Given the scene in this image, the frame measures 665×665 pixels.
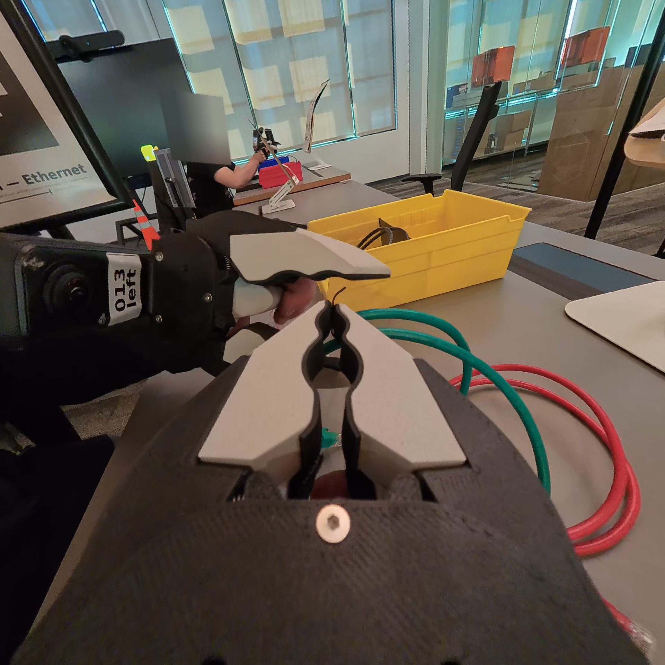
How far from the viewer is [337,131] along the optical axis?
4.442 m

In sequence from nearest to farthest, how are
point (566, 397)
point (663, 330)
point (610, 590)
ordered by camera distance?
point (610, 590)
point (566, 397)
point (663, 330)

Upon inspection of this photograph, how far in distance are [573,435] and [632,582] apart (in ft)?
0.307

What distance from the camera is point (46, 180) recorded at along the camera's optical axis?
0.389 m

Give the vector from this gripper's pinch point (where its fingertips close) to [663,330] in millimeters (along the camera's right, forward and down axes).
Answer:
(348, 141, 12)

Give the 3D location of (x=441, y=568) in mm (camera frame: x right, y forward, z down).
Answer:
(17, 45, 38)

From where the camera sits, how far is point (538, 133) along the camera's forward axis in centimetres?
431.8

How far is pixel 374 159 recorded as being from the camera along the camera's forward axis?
185.10 inches

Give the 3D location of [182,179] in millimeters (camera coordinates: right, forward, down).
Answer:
(-870, 1620, -888)

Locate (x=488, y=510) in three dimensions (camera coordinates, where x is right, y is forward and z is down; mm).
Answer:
(31, 55, 35)

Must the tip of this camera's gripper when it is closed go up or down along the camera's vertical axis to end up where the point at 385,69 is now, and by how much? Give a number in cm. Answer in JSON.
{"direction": "up", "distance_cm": 390.3}

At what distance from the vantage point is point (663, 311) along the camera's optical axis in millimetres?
316

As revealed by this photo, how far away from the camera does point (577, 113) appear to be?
2.427 meters

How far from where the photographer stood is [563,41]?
13.385 feet

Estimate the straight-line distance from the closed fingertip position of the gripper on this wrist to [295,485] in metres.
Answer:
0.156

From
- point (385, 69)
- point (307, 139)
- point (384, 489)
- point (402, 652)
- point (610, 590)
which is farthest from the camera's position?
point (385, 69)

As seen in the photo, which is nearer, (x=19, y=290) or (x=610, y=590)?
(x=19, y=290)

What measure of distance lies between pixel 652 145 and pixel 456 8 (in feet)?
18.136

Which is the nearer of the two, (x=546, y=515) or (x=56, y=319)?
(x=546, y=515)

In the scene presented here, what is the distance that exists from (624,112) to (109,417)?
407.0 centimetres

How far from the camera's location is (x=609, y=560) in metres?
0.165

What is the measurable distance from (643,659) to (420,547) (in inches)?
1.27

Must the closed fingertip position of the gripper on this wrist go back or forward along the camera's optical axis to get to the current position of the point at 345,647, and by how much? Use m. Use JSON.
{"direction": "back", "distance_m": 0.115}

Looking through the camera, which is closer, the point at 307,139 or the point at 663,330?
the point at 663,330

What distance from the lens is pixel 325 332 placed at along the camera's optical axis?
4.83 inches

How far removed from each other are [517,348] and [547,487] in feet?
0.604

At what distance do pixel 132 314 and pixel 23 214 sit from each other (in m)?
0.419
